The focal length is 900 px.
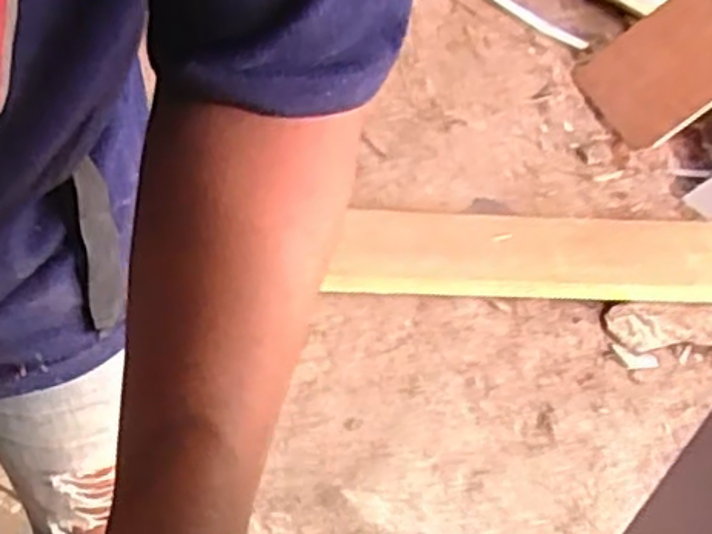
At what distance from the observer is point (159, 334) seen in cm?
34.2

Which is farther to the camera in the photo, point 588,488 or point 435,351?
point 435,351

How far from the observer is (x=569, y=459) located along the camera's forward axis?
1.706 m

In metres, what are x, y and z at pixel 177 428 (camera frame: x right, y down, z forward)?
(-0.065, 0.059, 0.315)

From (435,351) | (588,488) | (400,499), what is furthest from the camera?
(435,351)

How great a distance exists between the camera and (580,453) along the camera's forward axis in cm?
171.5

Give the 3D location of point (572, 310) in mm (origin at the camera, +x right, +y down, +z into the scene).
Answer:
(451, 102, 2006)

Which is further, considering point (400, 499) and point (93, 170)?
point (400, 499)

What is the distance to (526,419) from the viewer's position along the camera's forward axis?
1733 mm

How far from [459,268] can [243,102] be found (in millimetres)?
1791

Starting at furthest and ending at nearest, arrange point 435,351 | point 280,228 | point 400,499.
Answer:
1. point 435,351
2. point 400,499
3. point 280,228

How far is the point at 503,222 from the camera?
7.001 feet

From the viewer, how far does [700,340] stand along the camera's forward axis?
201.9 cm

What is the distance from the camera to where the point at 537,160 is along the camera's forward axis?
2453mm

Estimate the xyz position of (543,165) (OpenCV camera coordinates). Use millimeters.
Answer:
(463, -244, 2440)

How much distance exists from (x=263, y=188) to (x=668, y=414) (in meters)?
1.698

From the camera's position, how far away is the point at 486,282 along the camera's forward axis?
2107mm

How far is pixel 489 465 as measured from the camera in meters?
1.632

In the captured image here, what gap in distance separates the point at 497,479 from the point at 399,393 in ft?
0.829

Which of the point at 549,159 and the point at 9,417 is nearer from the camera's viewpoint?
the point at 9,417

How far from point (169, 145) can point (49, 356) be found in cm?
23.7

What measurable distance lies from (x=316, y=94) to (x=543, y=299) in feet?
5.719

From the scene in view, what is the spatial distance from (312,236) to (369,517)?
1155mm
